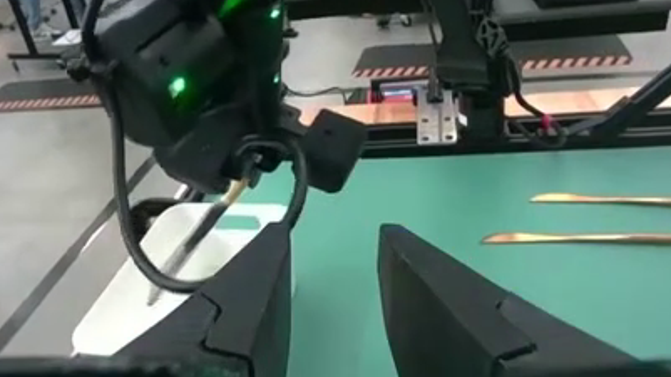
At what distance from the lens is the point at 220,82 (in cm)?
31.7

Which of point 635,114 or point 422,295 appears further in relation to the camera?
point 635,114

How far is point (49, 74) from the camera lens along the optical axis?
153.98 inches

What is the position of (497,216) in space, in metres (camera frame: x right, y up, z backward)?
(0.170, -0.029, -0.593)

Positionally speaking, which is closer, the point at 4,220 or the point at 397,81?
the point at 397,81

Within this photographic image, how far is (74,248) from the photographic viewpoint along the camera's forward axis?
2064 mm

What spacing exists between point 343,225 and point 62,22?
4.802 metres

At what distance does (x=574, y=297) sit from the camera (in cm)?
49.2

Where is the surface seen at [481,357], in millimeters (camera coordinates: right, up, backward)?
(17, -19, -66)

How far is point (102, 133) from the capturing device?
294.0 centimetres

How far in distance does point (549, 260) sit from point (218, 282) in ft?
1.657

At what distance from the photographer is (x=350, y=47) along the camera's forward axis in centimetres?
324.7

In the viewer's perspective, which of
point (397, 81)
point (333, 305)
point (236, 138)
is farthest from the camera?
point (397, 81)

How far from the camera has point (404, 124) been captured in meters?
0.765

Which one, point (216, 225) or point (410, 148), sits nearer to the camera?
point (216, 225)

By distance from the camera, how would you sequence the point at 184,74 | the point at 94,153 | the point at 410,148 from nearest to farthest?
the point at 184,74 < the point at 410,148 < the point at 94,153

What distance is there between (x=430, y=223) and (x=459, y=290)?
0.524 metres

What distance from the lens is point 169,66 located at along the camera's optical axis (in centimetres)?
26.8

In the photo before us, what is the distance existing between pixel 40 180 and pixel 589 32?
8.227 ft

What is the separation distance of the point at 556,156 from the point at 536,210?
11.3cm

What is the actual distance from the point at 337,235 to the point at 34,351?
147.7 cm

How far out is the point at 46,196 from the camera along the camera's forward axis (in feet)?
7.961

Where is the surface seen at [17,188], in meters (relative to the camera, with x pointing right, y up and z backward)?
(-1.558, -0.003, -2.521)
